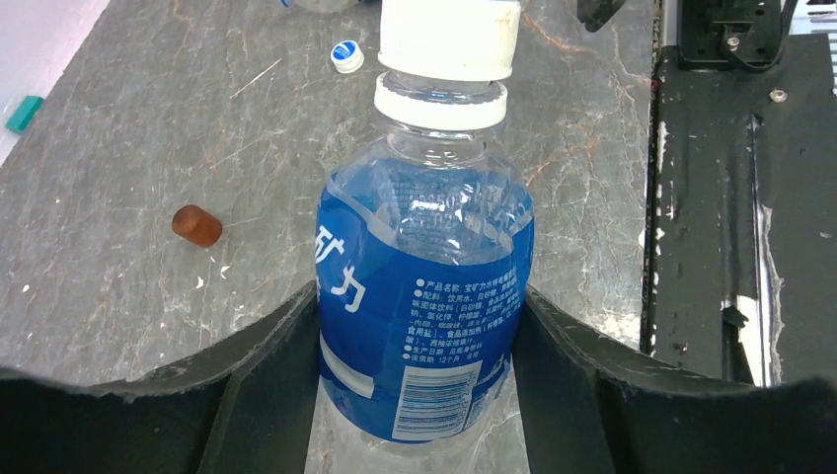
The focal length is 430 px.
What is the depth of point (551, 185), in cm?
32.8
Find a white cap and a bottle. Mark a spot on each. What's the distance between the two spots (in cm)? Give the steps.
White cap: at (448, 39), depth ≈ 8.1 cm
Bottle: at (425, 219), depth ≈ 9.6 cm
Gap in the image plane ≈ 3.4 cm
Depth gap = 9.6 − 8.1 = 1.5 cm
Straight-line distance = √(gap in the image plane² + depth gap²) = √(3.4² + 1.5²) = 3.7 cm
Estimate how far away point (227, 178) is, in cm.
40.9
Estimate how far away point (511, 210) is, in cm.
10.5
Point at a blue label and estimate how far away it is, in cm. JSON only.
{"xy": [419, 315], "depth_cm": 9.9}
